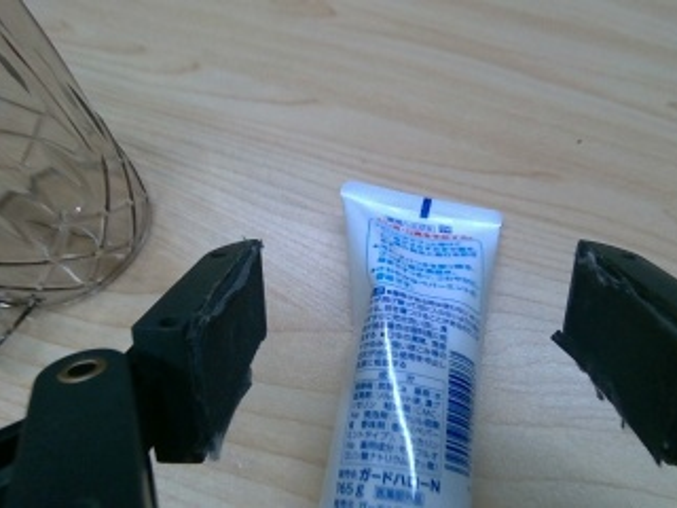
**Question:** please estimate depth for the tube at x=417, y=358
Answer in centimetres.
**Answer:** Relative to the camera, the tube at x=417, y=358 sits at a depth of 12.4 cm.

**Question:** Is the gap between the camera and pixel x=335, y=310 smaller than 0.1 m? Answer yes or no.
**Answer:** no

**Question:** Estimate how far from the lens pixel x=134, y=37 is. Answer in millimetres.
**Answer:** Looking through the camera, pixel x=134, y=37 is about 247 mm away.

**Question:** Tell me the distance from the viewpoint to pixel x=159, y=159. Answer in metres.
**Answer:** Looking through the camera, pixel x=159, y=159 is about 0.208 m away.

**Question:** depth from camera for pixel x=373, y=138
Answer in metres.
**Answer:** Looking through the camera, pixel x=373, y=138 is about 0.204 m away.

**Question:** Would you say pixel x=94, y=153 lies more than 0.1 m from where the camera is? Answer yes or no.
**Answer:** yes

